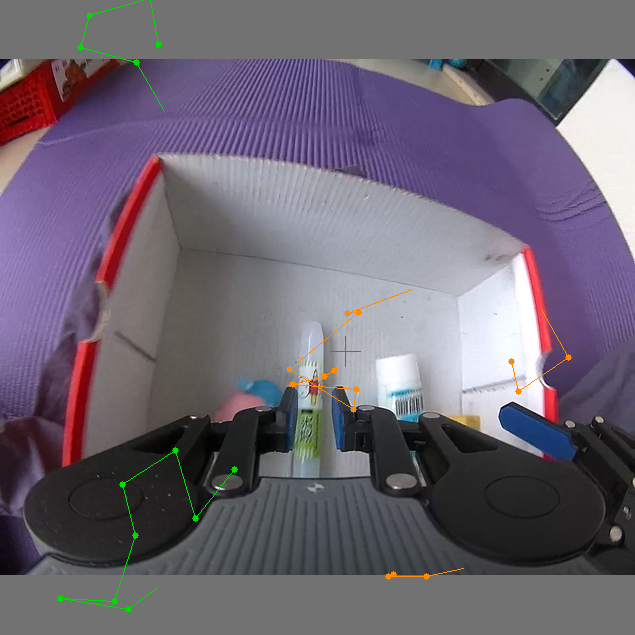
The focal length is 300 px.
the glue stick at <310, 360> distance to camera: 219 millimeters
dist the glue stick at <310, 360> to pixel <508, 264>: 185 millimeters
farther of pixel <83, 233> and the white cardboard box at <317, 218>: pixel <83, 233>
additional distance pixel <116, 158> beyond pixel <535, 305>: 108 millimeters
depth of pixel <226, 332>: 222 millimeters
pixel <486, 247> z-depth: 202 millimeters
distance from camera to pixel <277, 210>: 187 millimeters
